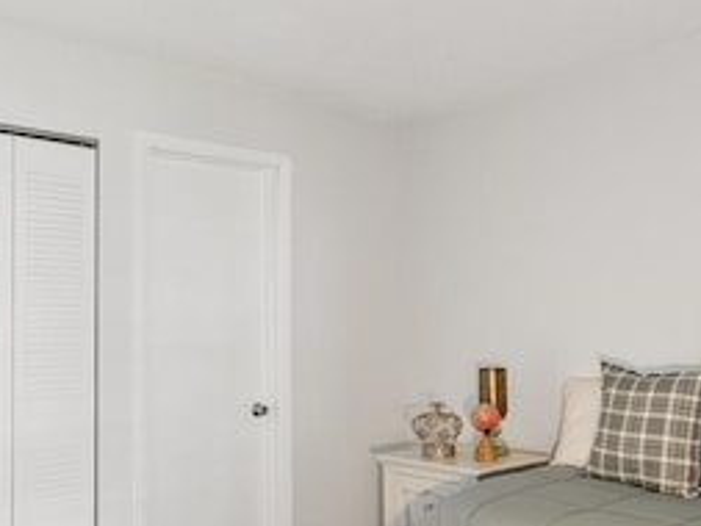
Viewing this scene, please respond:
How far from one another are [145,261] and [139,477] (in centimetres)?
88

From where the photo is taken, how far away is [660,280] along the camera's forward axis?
330 centimetres

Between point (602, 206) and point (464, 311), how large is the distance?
926 millimetres

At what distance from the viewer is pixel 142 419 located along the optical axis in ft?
10.8

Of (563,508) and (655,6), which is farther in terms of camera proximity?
(655,6)

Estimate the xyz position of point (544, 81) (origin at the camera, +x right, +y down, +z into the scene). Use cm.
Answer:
(90, -81, 376)

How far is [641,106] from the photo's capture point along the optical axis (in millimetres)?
3441

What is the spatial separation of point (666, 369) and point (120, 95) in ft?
8.13

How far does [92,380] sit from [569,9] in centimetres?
226

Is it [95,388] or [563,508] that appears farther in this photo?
[95,388]

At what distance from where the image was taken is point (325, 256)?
13.2 feet

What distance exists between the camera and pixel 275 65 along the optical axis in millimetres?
3531

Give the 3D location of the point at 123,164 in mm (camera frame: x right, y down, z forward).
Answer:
(-895, -372, 3371)

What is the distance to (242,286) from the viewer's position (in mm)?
3802

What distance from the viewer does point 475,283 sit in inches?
161

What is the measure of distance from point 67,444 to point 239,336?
94cm

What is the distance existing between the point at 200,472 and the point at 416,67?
200cm

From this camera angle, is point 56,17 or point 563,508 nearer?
point 563,508

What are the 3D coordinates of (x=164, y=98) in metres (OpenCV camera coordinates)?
(-0.75, -0.66, 3.52)

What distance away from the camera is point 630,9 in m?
2.95

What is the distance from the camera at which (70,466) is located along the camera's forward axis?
10.2 feet
